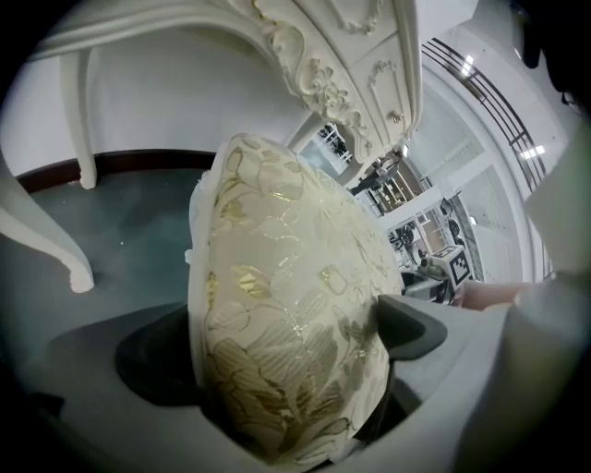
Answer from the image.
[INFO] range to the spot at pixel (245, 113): 54.9 cm
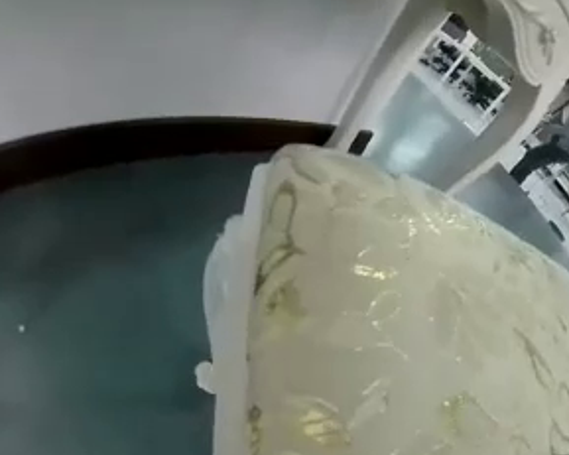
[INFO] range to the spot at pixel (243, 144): 86.1 cm
